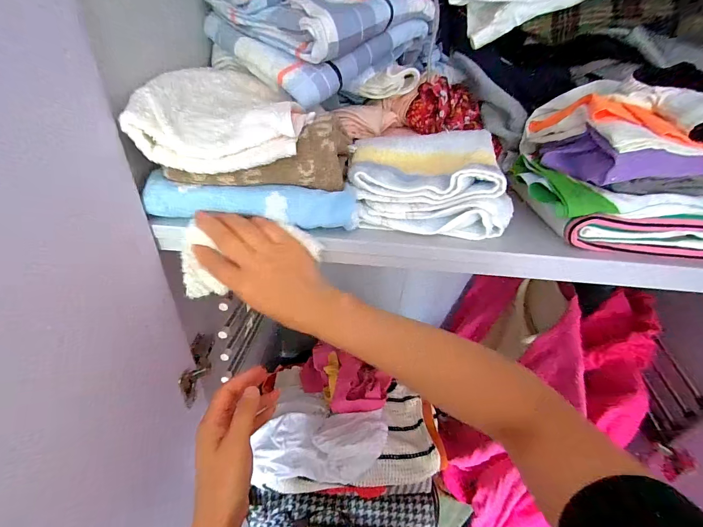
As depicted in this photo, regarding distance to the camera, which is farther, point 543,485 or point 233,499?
point 233,499

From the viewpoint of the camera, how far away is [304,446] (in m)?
0.639

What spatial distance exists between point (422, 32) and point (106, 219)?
41.9 cm

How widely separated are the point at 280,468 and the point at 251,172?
578 mm

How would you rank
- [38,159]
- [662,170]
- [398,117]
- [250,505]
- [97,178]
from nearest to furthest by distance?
1. [38,159]
2. [97,178]
3. [662,170]
4. [398,117]
5. [250,505]

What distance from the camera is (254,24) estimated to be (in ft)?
1.173

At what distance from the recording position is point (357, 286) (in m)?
0.933

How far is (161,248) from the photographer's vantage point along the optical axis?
33.3 cm

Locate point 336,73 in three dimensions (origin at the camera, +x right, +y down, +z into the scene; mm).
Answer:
(-16, -207, 352)

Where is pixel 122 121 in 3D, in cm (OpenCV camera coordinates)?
(-18.3, -11.4, 25.9)

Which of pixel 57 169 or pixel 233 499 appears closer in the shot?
pixel 57 169

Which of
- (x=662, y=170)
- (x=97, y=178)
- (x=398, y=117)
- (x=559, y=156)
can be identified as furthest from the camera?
(x=398, y=117)

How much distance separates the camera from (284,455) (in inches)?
24.10

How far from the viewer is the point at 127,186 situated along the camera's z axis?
0.286 m

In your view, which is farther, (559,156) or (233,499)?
(559,156)

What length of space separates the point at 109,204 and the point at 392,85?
0.351 metres

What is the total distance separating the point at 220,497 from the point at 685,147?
1.646 feet

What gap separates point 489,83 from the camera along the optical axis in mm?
418

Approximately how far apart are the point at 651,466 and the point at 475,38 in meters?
0.693

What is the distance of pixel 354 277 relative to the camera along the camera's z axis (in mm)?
925

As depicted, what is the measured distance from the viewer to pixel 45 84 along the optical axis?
8.71 inches

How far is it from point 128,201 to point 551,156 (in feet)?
1.422

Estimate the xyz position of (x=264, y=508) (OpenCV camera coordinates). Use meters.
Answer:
(-0.209, 0.588, 0.775)
